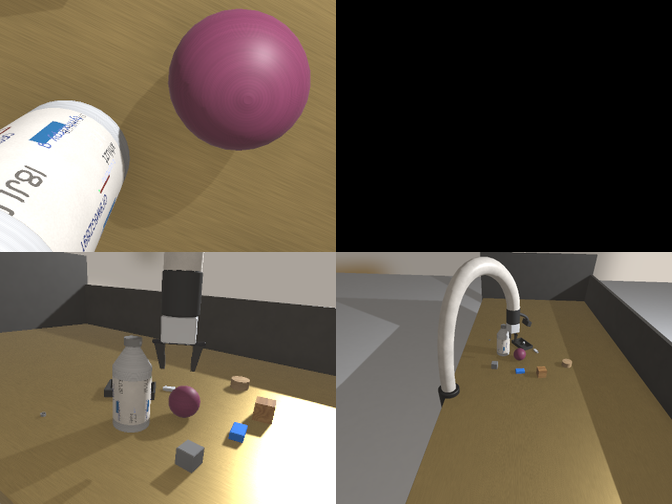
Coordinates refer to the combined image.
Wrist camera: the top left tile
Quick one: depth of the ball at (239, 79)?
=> Close to 12 centimetres.
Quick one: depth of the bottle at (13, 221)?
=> Close to 10 centimetres.
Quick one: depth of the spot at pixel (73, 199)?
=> Close to 13 centimetres.
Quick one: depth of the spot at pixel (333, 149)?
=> Close to 19 centimetres.
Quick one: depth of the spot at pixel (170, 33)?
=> Close to 17 centimetres.
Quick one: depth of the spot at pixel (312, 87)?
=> Close to 18 centimetres.
